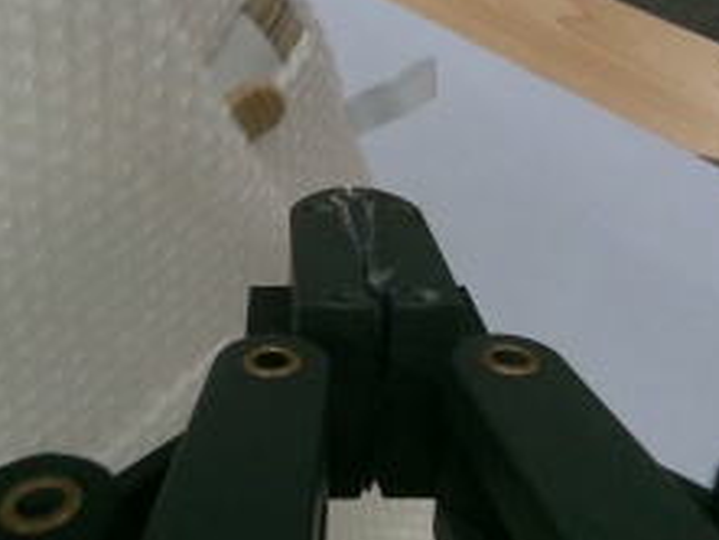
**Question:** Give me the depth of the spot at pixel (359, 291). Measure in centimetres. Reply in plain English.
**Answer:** Looks like 8.3 cm.

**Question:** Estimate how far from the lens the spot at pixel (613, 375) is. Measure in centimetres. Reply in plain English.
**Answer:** It's 24.2 cm away.

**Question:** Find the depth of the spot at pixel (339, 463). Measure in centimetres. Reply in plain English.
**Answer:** Maybe 8.3 cm.

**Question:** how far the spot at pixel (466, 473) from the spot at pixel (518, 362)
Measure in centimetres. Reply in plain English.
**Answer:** Roughly 1.3 cm.

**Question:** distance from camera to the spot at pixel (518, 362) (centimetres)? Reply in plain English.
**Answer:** Its depth is about 7.6 cm.

